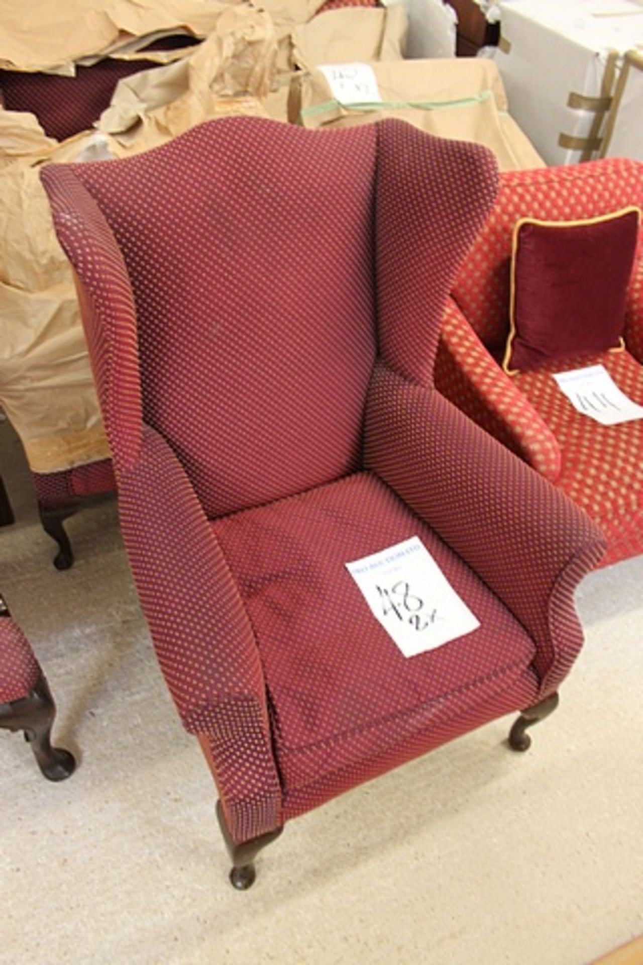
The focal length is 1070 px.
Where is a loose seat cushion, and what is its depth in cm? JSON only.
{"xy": [343, 635], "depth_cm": 163.3}
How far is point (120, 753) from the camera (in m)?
1.899
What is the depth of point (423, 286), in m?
1.774
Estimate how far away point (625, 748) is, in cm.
196.1
